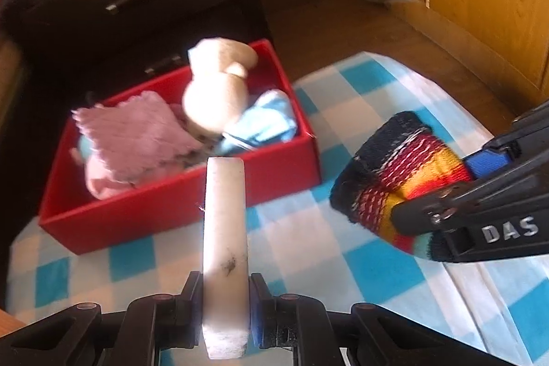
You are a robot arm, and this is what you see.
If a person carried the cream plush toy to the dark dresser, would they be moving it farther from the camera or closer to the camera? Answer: farther
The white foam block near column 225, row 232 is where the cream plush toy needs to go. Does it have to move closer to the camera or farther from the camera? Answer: closer
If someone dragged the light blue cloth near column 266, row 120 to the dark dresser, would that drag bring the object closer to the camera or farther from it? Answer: farther
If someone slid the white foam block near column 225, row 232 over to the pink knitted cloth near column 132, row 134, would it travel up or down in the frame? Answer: up
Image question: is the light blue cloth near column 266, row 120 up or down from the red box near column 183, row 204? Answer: up
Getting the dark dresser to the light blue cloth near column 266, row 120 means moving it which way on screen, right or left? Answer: right
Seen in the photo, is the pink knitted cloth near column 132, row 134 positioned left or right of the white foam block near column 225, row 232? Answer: left
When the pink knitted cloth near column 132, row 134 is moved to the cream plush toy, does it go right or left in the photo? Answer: right
